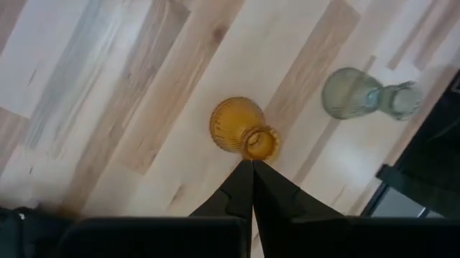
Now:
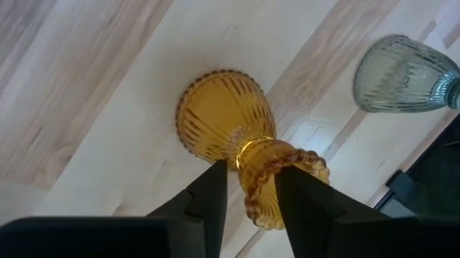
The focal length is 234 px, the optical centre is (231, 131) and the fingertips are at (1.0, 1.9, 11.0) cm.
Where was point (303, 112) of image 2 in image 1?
[289, 123]
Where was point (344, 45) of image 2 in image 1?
[308, 80]
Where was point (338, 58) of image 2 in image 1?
[306, 87]
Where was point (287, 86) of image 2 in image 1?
[275, 107]
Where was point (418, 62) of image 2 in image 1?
[360, 84]
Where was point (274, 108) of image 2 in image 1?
[269, 121]
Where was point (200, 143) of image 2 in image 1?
[223, 138]
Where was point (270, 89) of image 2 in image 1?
[265, 109]
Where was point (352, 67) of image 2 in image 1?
[318, 91]
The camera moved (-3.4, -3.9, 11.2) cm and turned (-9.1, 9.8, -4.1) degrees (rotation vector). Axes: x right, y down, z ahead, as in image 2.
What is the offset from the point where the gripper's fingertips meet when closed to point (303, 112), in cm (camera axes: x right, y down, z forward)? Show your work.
In image 1: (289, 123)
Lens distortion: small
With the camera's turn undone = (289, 123) rotated by (9.1, -9.8, 4.1) degrees = (250, 89)
Disparity in x = 250 - 303 = -53 px
Pixels from centre = 250 - 231 = 19 px
Depth = (focal length * move right - pixels from centre * move ahead) / disparity = (234 * (-3.4) - 19 * 11.2) / (-53) = (-795.6 - 212.8) / (-53) = -1008.4 / (-53) = 19.0 cm
Right of the camera = (x - centre x) * depth / focal length = (303 - 231) * 19.0 / 234 = 5.8 cm
Down from the camera = (y - centre y) * depth / focal length = (112 - 131) * 19.0 / 234 = -1.5 cm
Offset = (right, down, depth) - fingertips = (5.8, -1.5, 19.0) - (1.0, 1.9, 11.0) = (4.8, -3.4, 8.0) cm
Would closing now pinch that exact spot? no
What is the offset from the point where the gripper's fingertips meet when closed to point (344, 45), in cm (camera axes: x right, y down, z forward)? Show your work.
In image 1: (308, 80)
Lens distortion: small
With the camera's turn undone = (308, 80) rotated by (9.1, -9.8, 4.1) degrees = (273, 47)
Disparity in x = 273 - 344 = -71 px
Pixels from centre = 273 - 231 = 42 px
Depth = (focal length * move right - pixels from centre * move ahead) / disparity = (234 * (-3.4) - 42 * 11.2) / (-71) = (-795.6 - 470.4) / (-71) = -1266 / (-71) = 17.8 cm
Right of the camera = (x - centre x) * depth / focal length = (344 - 231) * 17.8 / 234 = 8.6 cm
Down from the camera = (y - centre y) * depth / focal length = (45 - 131) * 17.8 / 234 = -6.5 cm
Offset = (right, down, depth) - fingertips = (8.6, -6.5, 17.8) - (1.0, 1.9, 11.0) = (7.6, -8.4, 6.8) cm
Would closing now pinch that exact spot? no
